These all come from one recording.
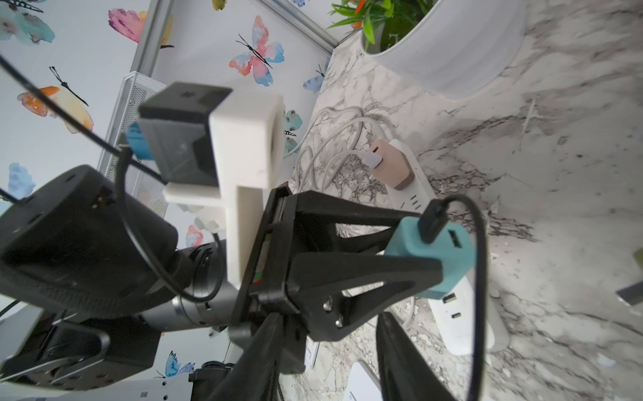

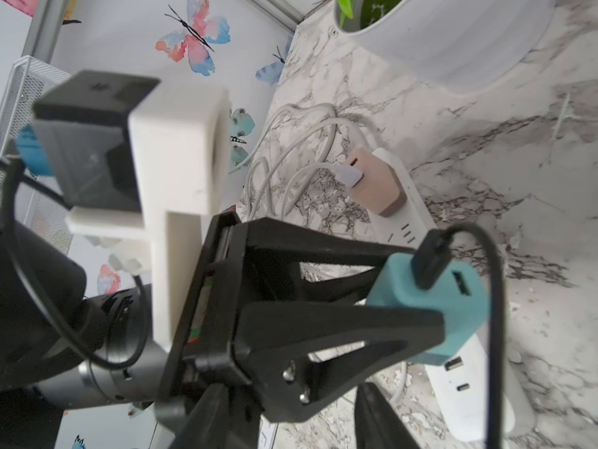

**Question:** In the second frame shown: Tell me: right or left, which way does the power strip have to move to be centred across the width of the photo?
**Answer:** left

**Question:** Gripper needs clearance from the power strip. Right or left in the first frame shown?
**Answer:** left

